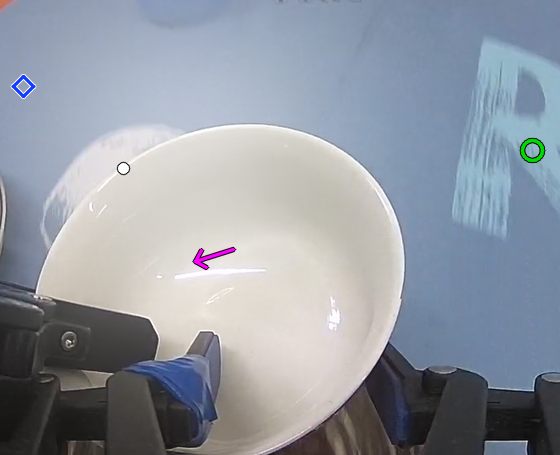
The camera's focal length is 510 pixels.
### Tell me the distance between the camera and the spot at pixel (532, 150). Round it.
12 inches

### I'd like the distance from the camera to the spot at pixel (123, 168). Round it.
6 inches

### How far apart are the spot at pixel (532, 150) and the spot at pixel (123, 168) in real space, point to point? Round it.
10 inches

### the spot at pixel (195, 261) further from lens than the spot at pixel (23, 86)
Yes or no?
No

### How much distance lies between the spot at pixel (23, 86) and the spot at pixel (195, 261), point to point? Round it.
13 inches

